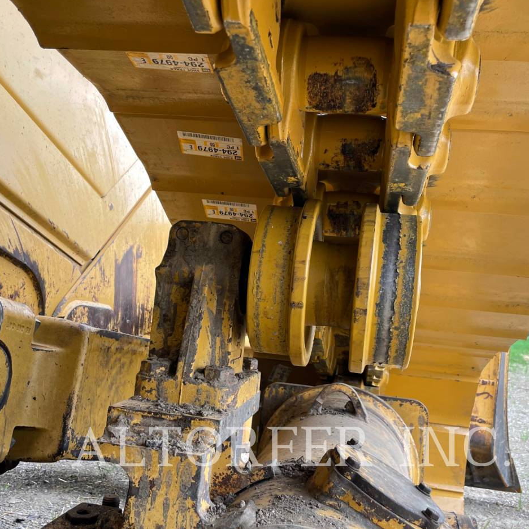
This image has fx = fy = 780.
In real life, the equipment id plate at (x=170, y=61) is about 3.5 inches long.
The scene depth at the equipment id plate at (x=170, y=61) is 32.6 inches.
